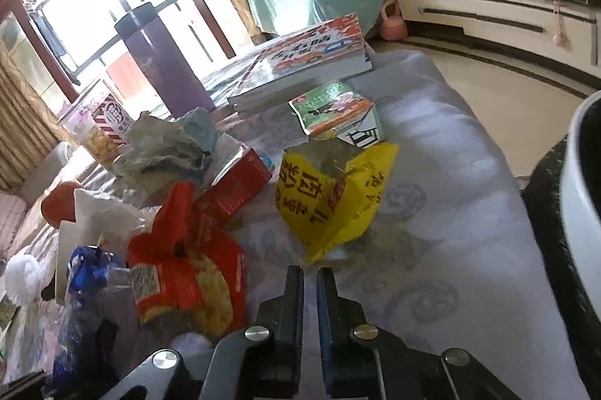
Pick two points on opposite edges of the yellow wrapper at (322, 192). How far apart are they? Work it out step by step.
Physical size: about 4.2 cm
Edge pixels: (279, 178), (375, 211)
Apparent size = sqrt((375 - 279)^2 + (211 - 178)^2) = 102 px
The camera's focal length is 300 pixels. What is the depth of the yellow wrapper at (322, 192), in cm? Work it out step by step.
Depth = focal length * physical size / apparent size = 300 * 4.2 / 102 = 12.4 cm
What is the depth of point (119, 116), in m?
0.341
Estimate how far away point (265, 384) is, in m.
0.062
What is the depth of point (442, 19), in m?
1.073
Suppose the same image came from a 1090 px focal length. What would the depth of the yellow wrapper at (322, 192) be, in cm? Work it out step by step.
Depth = focal length * physical size / apparent size = 1090 * 4.2 / 102 = 44.9 cm
